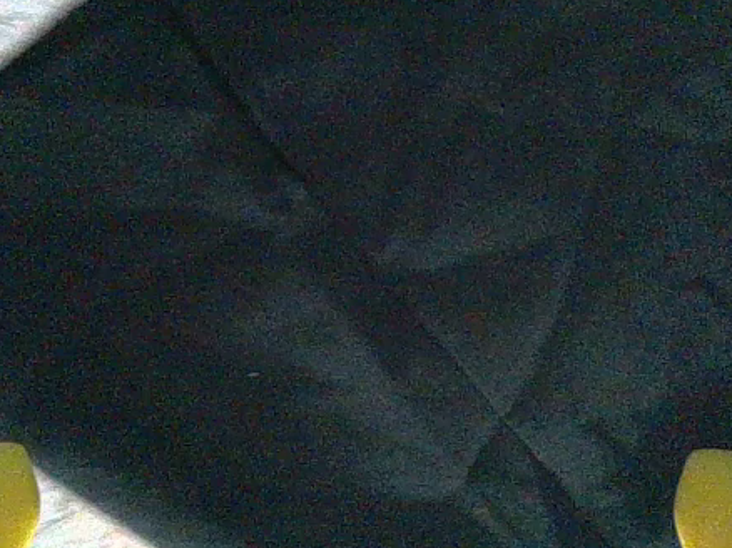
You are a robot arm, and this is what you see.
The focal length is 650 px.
(1) distance the surface at (686, 264) and the black cloth @ (445, 179)
Reply in plain English.
Solution: Between the surface at (686, 264) and the black cloth @ (445, 179), the distance is 5.6 inches.
(2) distance the surface at (480, 10) and the surface at (335, 341)
Reply in plain English.
Solution: Between the surface at (480, 10) and the surface at (335, 341), the distance is 5.0 inches.
(3) distance the surface at (216, 24) and the surface at (325, 24)
Reply in plain English.
Solution: Between the surface at (216, 24) and the surface at (325, 24), the distance is 1.4 inches.
